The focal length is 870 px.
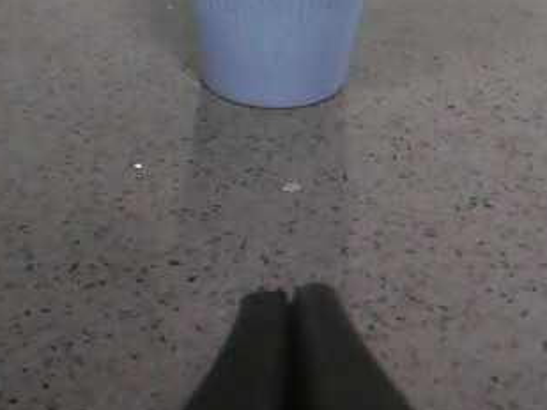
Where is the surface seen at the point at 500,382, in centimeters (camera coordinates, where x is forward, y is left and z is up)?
(21.1, -5.3, -4.2)

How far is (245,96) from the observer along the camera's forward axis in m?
0.31

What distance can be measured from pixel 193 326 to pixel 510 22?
0.835ft

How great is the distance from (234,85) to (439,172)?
0.261ft

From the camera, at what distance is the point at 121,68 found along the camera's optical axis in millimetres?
339

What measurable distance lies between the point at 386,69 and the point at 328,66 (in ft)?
0.16

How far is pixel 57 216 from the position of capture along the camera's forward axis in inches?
10.04

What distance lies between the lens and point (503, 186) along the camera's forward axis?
28.0 centimetres

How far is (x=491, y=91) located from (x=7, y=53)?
0.19 meters

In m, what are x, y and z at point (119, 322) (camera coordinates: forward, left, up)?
(0.219, 0.038, -0.029)

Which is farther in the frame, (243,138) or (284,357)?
(243,138)

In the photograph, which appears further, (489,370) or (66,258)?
(66,258)

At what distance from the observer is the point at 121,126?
0.982ft

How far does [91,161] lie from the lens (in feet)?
0.92

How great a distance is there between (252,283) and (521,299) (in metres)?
0.07

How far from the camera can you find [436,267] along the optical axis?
24.4 centimetres

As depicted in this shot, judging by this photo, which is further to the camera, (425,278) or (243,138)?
(243,138)

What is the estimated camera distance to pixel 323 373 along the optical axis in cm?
9.1

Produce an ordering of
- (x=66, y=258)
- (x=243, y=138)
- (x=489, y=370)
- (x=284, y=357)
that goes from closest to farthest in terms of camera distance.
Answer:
(x=284, y=357) < (x=489, y=370) < (x=66, y=258) < (x=243, y=138)

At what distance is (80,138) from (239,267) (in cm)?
8.6

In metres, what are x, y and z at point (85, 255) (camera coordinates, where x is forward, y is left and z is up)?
(0.240, 0.051, -0.013)

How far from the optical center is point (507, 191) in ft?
0.91

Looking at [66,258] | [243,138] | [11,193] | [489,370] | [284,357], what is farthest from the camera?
[243,138]
